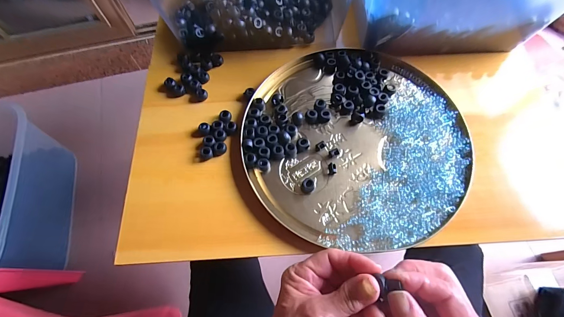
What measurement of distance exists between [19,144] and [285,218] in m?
0.716

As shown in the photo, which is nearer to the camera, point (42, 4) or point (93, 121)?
point (93, 121)

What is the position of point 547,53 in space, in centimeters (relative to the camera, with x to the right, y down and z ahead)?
(106.1, -41.8, 111.9)

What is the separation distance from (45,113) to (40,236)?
390mm

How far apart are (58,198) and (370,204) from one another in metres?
0.868

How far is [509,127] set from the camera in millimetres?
1253

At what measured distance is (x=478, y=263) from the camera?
49.2cm

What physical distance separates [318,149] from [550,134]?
118.1 centimetres

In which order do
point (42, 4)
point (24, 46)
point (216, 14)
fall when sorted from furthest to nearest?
1. point (42, 4)
2. point (24, 46)
3. point (216, 14)

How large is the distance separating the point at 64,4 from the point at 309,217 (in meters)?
1.597

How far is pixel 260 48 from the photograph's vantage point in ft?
1.480

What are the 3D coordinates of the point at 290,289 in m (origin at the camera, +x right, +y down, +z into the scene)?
(0.008, 0.118, 0.251)

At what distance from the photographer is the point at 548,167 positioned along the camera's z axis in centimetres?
108.7

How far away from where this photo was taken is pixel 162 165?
372 millimetres

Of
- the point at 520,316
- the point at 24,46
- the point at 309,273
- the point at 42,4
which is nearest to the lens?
the point at 309,273

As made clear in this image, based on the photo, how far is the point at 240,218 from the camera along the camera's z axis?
348mm

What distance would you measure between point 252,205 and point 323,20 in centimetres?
32.7

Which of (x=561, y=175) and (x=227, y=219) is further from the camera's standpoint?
(x=561, y=175)

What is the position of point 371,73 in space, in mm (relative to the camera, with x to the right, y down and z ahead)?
(132, -125, 412)

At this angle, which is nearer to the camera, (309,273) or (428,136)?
(309,273)

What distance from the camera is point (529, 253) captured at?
31.96 inches

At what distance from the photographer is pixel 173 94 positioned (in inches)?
16.36

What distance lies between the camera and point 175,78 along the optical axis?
42.3 centimetres
